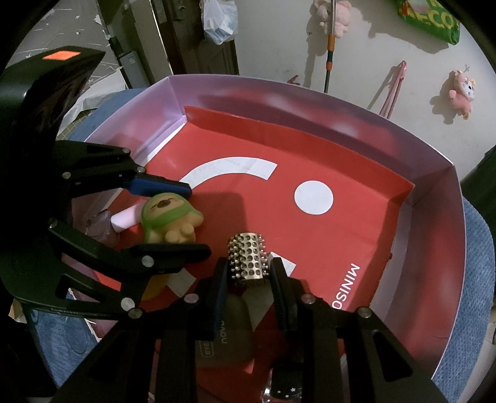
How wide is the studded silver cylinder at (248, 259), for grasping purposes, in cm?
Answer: 2.5 cm.
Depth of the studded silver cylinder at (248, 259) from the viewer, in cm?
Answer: 11.1 cm.
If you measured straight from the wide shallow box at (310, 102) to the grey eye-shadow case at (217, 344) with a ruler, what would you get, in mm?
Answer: 182 mm.
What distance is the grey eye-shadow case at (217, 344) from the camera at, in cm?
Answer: 9.1 cm.
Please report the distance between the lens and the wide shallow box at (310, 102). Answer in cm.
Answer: 12.7 cm.
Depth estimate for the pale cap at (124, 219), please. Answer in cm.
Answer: 14.4 cm.
